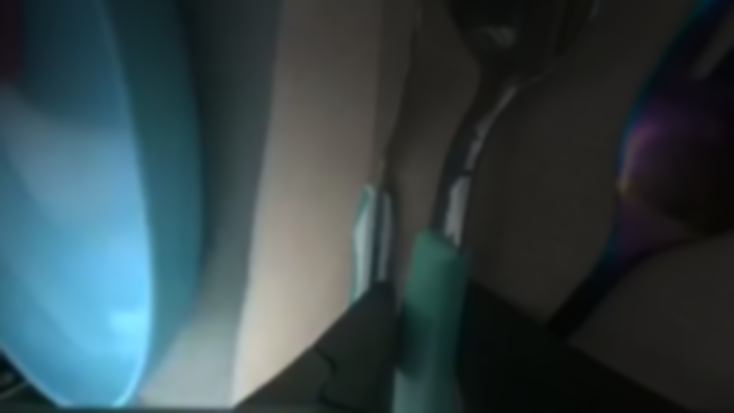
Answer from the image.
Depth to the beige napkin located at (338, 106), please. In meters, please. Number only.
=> 0.105
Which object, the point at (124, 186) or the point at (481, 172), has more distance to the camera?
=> point at (124, 186)
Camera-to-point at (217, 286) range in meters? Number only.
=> 0.156
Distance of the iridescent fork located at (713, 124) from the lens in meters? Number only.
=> 0.067
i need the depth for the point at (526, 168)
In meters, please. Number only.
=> 0.086
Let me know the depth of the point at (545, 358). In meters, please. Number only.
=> 0.071
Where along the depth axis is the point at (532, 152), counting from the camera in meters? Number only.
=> 0.085
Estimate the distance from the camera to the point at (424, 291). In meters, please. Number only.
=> 0.091
